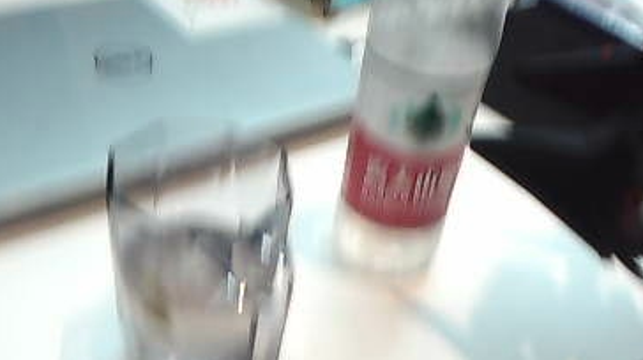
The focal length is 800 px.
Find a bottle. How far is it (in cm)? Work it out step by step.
Position in the image: (438, 7)
Opposite edges: (369, 20), (496, 51)
Apparent span = √((496 − 369)² + (51 − 20)²) = 131 px
Actual span ≈ 6.3 cm
Depth = focal length × actual span / apparent span = 800 × 6.3 / 131 = 38.5 cm
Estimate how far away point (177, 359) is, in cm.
35.8
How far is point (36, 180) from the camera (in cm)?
45.2
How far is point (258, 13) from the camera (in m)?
0.653
